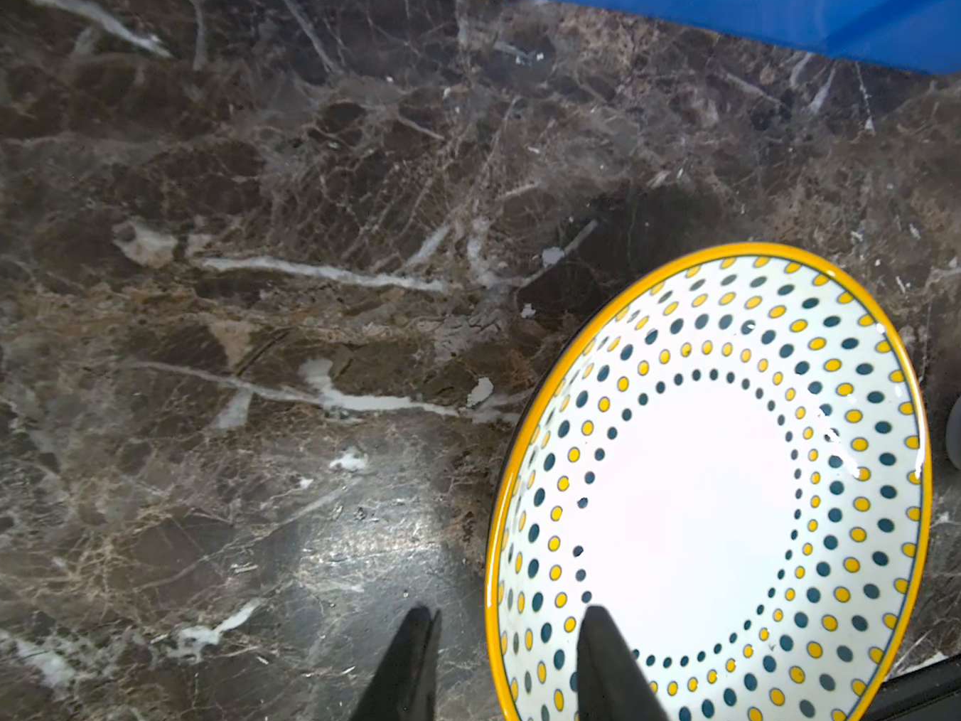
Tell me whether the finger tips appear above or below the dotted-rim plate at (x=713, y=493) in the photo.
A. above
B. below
B.
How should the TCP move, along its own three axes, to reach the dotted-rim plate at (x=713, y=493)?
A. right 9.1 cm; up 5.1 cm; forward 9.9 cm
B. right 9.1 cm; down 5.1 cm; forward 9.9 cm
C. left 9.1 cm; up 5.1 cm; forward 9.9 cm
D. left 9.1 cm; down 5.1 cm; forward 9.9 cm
B.
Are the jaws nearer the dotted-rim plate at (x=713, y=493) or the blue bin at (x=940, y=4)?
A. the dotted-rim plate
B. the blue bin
A.
